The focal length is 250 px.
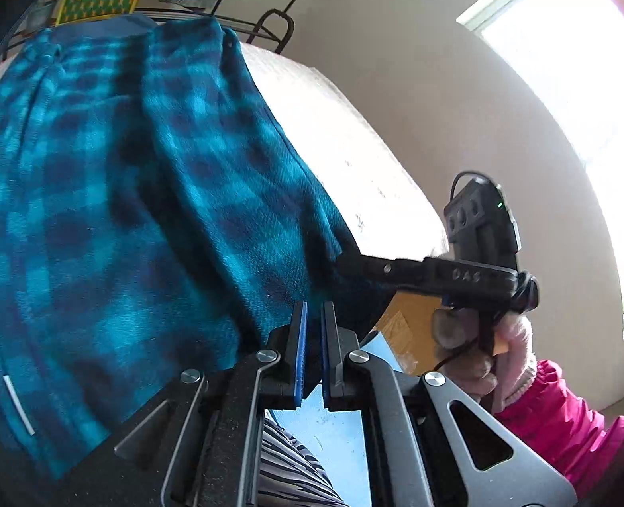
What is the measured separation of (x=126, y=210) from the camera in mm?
127

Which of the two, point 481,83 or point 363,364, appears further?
point 481,83

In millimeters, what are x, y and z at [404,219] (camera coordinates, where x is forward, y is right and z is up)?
(411, 164, 60)

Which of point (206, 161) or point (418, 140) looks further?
point (418, 140)

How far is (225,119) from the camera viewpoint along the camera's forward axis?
0.693 feet

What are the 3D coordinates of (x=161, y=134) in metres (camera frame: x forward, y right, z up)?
(0.151, -0.119, 0.094)

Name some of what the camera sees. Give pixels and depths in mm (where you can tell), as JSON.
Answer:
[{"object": "teal plaid garment", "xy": [132, 186], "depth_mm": 136}, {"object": "window", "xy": [583, 126]}, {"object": "bed cover", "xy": [352, 145]}]

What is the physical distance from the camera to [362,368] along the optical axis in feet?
0.237

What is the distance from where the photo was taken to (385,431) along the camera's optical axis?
0.046m

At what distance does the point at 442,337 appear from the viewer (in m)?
0.170

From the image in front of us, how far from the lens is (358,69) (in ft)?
3.216

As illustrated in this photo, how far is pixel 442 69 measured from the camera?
0.730m

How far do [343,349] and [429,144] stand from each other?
1.086 metres

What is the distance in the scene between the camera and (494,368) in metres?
0.139

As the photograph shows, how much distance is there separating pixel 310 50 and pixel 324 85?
0.944 m

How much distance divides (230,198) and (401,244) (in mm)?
273

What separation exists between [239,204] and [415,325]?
807 mm

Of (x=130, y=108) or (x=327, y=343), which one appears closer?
(x=327, y=343)
